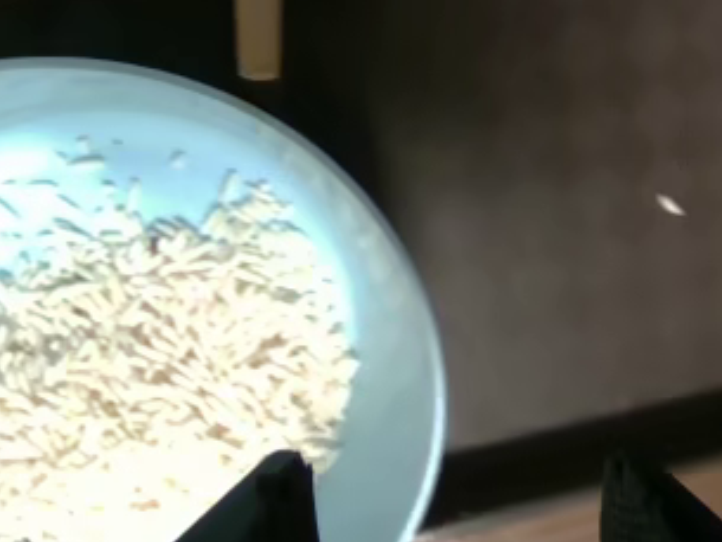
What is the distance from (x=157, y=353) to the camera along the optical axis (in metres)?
0.16

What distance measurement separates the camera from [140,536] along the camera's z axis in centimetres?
17.0

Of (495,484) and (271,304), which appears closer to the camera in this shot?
(271,304)

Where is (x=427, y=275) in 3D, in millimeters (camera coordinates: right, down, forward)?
(16, 1, 181)

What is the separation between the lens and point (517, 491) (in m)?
0.19

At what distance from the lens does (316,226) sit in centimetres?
16.5

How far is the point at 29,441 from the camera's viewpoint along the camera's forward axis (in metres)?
0.16

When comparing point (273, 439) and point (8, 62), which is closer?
point (8, 62)

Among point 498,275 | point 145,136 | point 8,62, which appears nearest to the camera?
point 8,62

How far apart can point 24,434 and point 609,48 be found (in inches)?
5.90

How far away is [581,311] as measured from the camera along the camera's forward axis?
18.7 centimetres

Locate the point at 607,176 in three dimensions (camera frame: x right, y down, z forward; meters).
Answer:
(0.059, -0.023, 0.179)

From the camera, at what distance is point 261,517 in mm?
78

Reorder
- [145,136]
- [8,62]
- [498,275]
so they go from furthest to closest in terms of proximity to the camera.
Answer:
[498,275] → [145,136] → [8,62]

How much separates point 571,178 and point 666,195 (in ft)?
0.08

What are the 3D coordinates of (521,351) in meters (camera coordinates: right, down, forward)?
(0.040, 0.020, 0.188)

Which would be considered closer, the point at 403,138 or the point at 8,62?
the point at 8,62

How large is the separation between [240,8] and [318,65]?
0.02 m

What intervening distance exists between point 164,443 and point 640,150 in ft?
0.41

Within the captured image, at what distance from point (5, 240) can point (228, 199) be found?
0.04 metres

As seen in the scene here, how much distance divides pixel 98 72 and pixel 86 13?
0.145 ft

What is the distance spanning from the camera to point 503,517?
7.56 inches

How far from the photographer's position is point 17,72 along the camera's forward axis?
0.391 feet
